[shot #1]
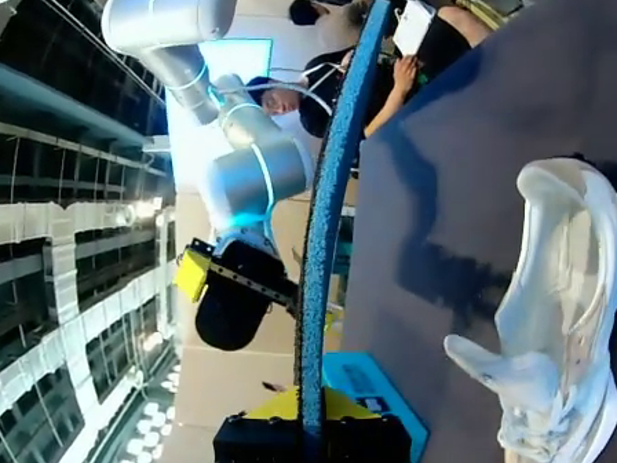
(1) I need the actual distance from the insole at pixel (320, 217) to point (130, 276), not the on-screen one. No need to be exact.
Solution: about 23 feet
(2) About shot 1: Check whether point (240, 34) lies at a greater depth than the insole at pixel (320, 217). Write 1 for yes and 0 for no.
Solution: 1
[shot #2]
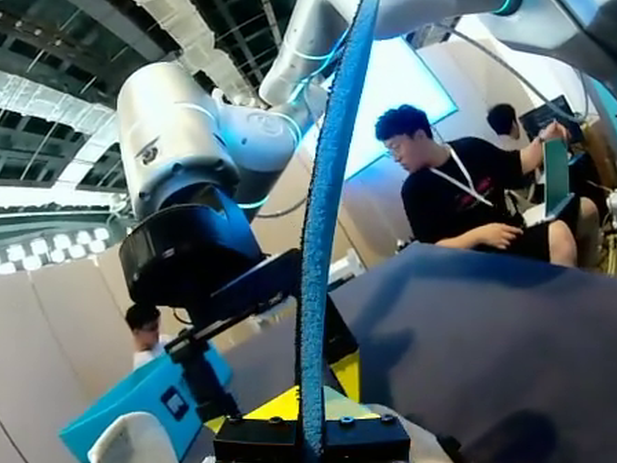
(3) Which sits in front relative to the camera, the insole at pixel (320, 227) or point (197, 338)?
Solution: the insole at pixel (320, 227)
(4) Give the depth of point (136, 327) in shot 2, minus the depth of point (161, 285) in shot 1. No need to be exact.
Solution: -17 feet
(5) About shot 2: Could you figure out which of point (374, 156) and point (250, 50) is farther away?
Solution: point (250, 50)
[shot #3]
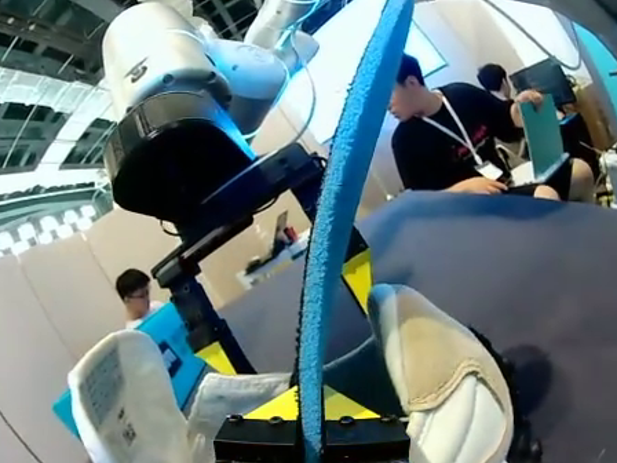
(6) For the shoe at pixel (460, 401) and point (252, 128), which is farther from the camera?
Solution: point (252, 128)
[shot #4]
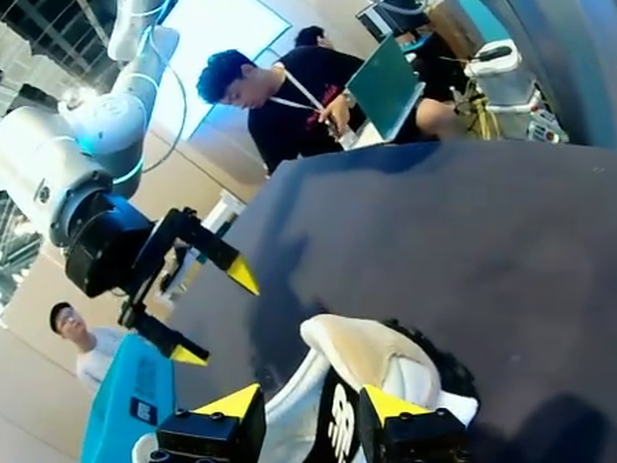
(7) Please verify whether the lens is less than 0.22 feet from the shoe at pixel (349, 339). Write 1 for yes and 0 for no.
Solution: 0
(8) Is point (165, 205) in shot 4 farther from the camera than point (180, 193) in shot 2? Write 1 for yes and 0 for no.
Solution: 1
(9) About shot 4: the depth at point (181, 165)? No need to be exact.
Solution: about 7 feet
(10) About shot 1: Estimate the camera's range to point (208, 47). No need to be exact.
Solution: about 5 feet
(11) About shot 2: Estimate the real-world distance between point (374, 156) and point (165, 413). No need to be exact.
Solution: about 6 feet
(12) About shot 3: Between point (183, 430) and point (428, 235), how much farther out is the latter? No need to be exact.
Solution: about 1 foot
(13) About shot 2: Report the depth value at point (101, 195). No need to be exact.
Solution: about 18 feet
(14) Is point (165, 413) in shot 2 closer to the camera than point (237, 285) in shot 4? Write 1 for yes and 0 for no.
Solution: 1
